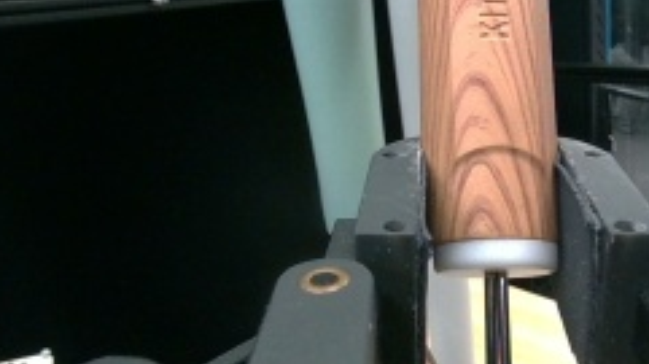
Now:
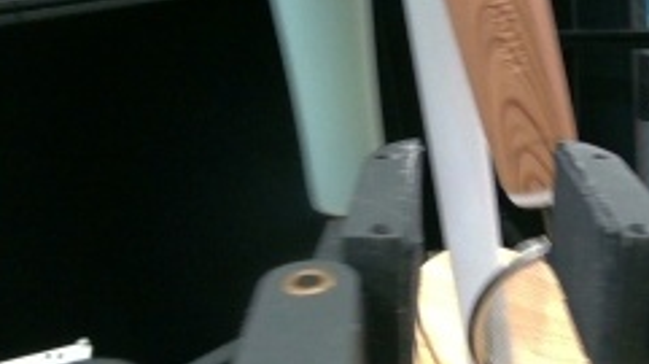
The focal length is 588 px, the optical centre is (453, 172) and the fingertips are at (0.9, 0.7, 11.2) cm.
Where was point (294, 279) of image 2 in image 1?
[312, 276]
